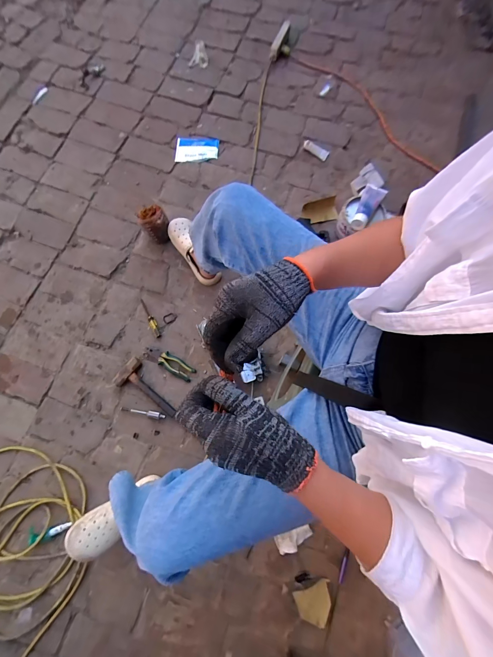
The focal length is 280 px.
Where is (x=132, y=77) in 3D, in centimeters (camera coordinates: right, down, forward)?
(-51.0, -112.3, 125.3)

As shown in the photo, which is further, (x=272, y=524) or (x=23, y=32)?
(x=23, y=32)

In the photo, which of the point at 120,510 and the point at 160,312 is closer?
the point at 120,510

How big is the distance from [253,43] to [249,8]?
0.27 m

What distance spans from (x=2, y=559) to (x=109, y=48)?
2.03 meters

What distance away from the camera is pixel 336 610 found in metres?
0.78

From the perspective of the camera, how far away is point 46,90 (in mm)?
1241

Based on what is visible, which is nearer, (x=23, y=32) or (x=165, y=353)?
(x=165, y=353)

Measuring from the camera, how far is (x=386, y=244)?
1.115 feet

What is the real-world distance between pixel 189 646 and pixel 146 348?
84.6 centimetres

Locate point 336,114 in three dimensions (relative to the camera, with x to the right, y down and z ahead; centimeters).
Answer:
(38.4, -91.7, 119.9)

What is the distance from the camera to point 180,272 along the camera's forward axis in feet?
3.35

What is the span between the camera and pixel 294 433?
28.0 centimetres

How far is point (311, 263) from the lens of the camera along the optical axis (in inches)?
11.46

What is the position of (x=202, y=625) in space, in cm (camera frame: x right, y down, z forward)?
(-12.3, 82.7, 78.1)

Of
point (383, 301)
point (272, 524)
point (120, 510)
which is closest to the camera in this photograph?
point (383, 301)

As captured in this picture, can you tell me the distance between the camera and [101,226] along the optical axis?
105.8 cm

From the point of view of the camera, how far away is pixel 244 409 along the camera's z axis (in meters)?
0.28

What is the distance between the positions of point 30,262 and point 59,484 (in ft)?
2.54

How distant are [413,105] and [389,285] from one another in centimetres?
137.0

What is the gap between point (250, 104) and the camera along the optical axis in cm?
117.0

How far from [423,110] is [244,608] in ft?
6.19

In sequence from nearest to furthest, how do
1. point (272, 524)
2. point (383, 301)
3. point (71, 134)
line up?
1. point (383, 301)
2. point (272, 524)
3. point (71, 134)
